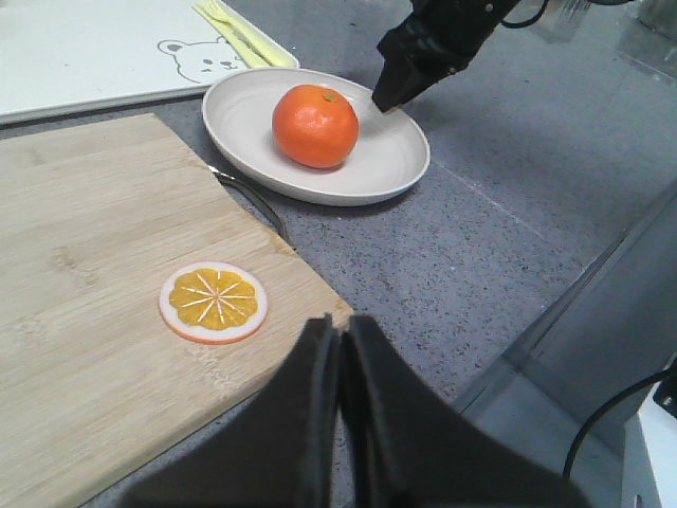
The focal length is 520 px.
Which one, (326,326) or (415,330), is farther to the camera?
(415,330)

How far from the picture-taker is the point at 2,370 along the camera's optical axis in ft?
0.775

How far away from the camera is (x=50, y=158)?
34.5cm

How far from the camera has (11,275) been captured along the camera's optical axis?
27.3cm

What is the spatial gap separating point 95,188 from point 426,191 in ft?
0.866

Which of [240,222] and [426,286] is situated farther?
[426,286]

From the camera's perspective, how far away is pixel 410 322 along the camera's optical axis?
335 millimetres

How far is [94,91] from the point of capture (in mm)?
437

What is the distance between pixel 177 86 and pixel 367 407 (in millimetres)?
453

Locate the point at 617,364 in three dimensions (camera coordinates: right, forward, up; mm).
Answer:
(598, 1127, -289)

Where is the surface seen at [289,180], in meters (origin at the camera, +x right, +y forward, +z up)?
(-0.040, 0.416, 0.040)

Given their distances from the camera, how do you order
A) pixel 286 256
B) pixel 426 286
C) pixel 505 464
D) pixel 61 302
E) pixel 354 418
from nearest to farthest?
pixel 505 464, pixel 354 418, pixel 61 302, pixel 286 256, pixel 426 286

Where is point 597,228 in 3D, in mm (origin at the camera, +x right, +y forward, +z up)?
(236, 479, 2)

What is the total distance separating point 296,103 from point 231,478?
0.372m

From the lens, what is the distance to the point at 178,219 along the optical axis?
33.1 cm

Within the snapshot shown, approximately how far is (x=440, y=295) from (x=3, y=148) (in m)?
0.305

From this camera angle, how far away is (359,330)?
0.113 m

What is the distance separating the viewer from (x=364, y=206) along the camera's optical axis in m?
0.419

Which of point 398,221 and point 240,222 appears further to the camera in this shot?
point 398,221

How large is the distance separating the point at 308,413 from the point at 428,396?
20 mm

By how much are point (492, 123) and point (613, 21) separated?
0.773 meters

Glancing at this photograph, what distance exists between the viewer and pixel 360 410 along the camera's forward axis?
93 millimetres

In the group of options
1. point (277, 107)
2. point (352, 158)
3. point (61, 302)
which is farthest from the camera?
point (352, 158)
